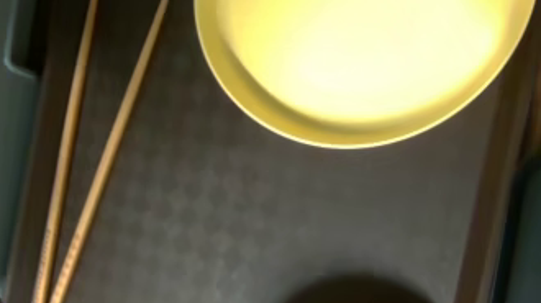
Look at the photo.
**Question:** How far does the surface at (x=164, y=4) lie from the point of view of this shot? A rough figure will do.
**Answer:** ~34 cm.

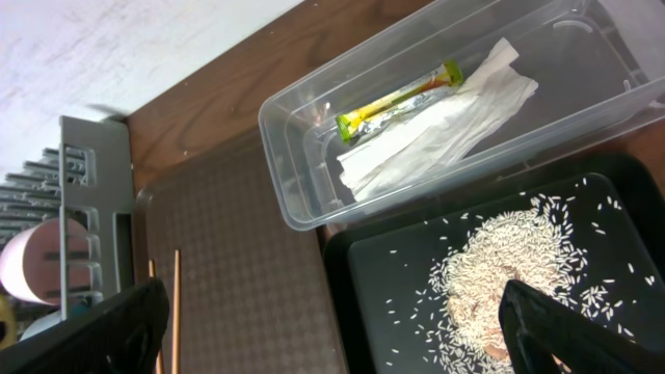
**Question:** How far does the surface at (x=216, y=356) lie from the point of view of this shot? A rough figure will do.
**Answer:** ~42 cm.

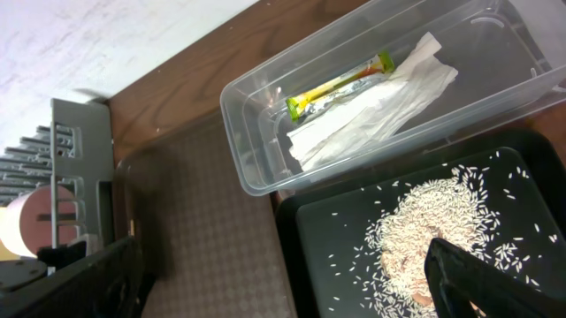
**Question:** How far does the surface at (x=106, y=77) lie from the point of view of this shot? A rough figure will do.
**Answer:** ~52 cm.

